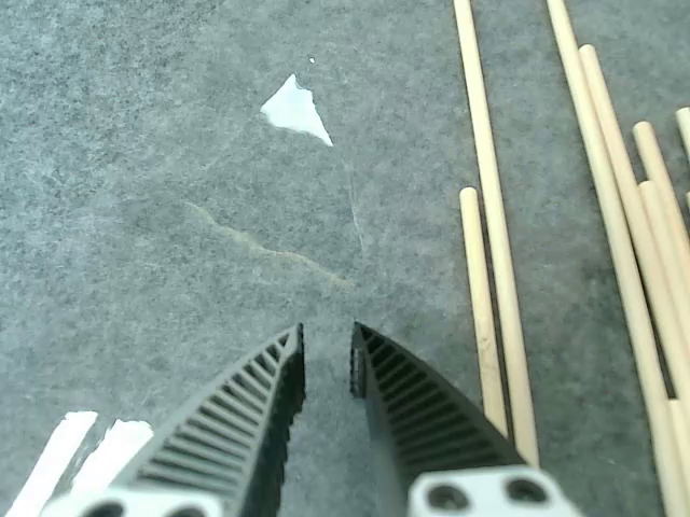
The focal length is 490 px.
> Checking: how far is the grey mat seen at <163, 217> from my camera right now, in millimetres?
About 163 millimetres.
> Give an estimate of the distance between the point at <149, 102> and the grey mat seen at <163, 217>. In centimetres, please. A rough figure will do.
About 4 centimetres.
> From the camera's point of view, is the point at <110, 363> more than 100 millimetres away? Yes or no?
Yes.
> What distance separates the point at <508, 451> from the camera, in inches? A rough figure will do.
About 3 inches.
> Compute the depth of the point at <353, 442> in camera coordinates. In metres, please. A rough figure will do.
About 0.14 metres.
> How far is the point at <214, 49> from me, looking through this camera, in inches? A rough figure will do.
About 7 inches.
